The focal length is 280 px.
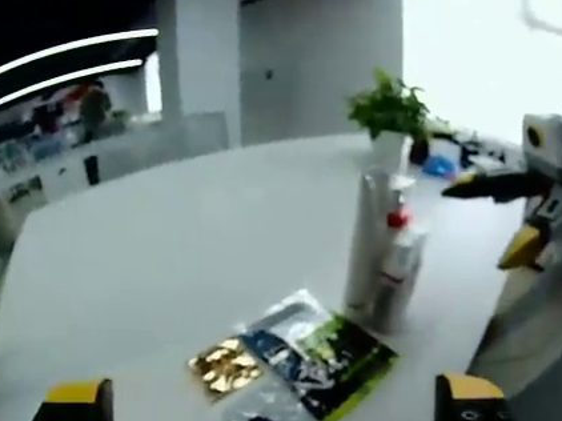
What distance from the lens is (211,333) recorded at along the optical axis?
0.30 meters

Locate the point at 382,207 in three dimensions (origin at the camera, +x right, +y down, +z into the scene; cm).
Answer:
(9.8, -0.6, 26.2)

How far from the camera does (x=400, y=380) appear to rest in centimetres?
23.3

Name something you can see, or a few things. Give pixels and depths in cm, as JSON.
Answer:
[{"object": "sachets", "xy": [337, 359], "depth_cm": 26.1}, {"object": "potted plant", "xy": [386, 105], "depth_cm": 100.5}, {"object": "tube", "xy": [364, 245], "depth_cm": 26.3}]

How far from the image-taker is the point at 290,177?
84.7 centimetres

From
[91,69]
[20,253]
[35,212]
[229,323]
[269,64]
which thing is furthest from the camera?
[91,69]

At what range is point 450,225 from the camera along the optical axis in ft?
1.85

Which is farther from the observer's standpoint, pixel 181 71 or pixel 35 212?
pixel 181 71

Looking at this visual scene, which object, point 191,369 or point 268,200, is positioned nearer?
point 191,369

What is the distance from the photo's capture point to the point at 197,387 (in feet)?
0.75

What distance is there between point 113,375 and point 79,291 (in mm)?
201

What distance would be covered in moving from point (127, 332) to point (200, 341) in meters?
0.10

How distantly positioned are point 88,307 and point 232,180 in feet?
1.88

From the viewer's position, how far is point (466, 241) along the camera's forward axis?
1.640ft

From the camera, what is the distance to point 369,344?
278 mm

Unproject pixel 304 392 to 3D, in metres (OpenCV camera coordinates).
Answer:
(0.025, 0.168, 0.225)

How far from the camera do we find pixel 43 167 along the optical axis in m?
1.61

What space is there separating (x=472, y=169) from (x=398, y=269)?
107.5cm
